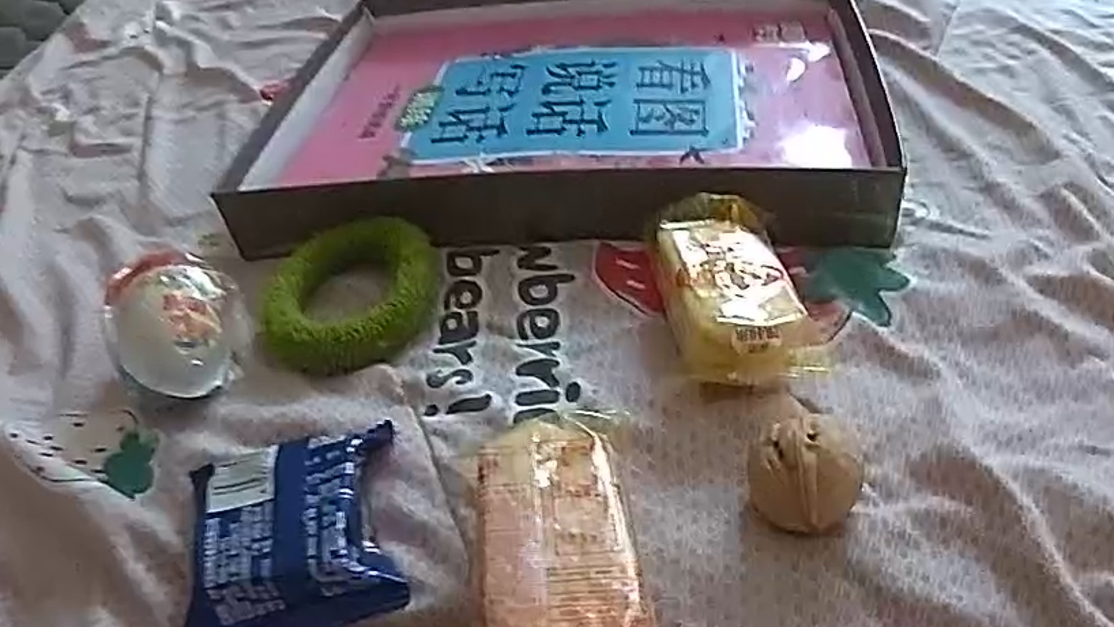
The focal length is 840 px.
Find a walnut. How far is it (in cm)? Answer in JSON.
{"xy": [804, 481], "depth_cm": 21.3}
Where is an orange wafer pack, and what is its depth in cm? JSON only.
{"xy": [559, 570], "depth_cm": 19.4}
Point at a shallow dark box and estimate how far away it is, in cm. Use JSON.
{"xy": [552, 222], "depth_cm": 34.2}
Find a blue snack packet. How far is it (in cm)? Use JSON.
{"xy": [289, 539], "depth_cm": 22.9}
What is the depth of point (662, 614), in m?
0.214
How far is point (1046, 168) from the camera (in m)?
0.329
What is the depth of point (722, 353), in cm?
25.2
